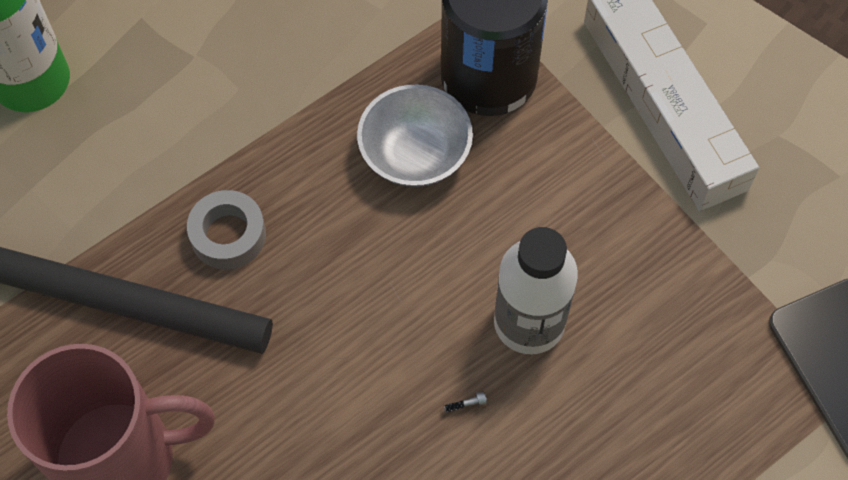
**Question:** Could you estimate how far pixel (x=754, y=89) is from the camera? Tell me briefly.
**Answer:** Roughly 102.4 centimetres.

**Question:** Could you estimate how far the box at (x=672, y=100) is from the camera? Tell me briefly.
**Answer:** That's 97.7 centimetres.

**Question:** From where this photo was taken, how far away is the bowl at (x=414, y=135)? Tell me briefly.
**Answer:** It's about 100.3 centimetres away.

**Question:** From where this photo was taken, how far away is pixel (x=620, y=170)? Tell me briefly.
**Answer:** The depth is 99.5 centimetres.

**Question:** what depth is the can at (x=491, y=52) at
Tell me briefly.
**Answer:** Approximately 93.2 centimetres.

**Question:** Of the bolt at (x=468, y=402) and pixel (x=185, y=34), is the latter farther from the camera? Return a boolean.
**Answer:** True

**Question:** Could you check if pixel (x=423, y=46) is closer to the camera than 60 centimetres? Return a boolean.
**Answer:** False

